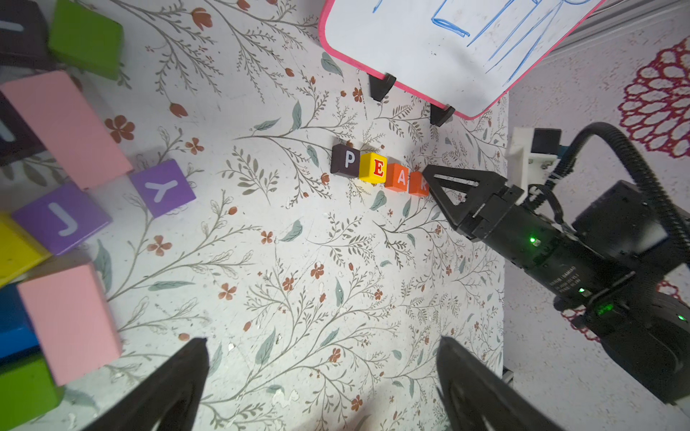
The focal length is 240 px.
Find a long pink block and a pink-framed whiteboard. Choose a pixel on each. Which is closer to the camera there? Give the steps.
Long pink block: pixel (63, 300), depth ≈ 14.0 cm
Pink-framed whiteboard: pixel (458, 50), depth ≈ 29.0 cm
Compare the depths: 14.0 < 29.0
Answer: long pink block
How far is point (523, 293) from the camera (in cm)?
64.8
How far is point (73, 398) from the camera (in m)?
0.153
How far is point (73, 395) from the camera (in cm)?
15.3
